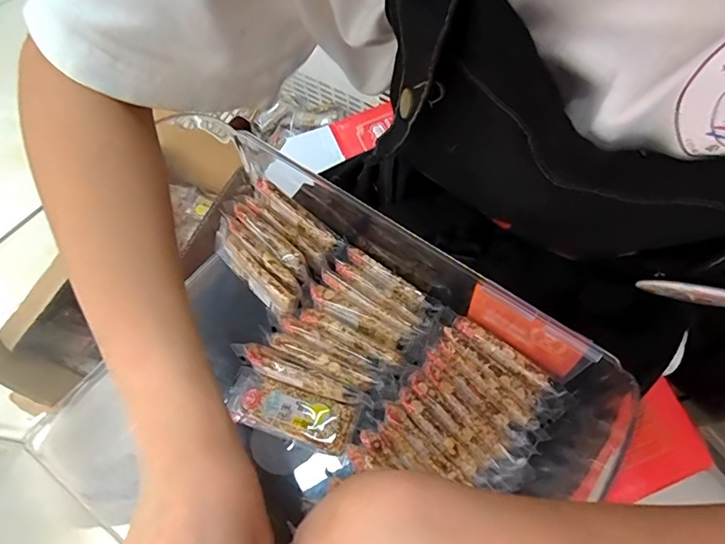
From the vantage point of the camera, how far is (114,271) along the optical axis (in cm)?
24.5

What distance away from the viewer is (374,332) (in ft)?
1.213

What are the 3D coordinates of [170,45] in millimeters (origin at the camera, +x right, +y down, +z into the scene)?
(-93, -111, 236)

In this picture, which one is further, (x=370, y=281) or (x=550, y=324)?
(x=370, y=281)

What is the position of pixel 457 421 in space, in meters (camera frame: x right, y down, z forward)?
(0.067, 0.104, 0.329)

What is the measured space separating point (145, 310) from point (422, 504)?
6.52 inches

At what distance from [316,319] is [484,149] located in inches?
7.24

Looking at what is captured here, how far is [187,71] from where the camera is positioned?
9.86 inches

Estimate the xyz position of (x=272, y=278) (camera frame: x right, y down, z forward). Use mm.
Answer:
(-70, 5, 379)

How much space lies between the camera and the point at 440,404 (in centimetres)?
33.5

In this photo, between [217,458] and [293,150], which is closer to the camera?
[217,458]

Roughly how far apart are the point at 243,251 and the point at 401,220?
0.435ft

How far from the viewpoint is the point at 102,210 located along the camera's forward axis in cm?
24.3

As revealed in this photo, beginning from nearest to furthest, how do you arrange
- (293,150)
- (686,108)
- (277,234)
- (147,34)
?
(686,108) < (147,34) < (277,234) < (293,150)

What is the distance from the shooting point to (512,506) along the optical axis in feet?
0.598

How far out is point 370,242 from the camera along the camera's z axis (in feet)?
1.274

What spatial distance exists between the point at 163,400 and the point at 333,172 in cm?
30.6

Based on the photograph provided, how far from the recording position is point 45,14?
23.2cm

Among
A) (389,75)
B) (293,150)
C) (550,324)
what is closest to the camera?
(550,324)

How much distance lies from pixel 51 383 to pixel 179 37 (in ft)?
1.950

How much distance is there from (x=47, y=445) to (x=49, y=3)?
0.988 ft

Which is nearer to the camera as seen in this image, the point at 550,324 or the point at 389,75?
the point at 550,324

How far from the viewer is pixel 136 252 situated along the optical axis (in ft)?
0.817
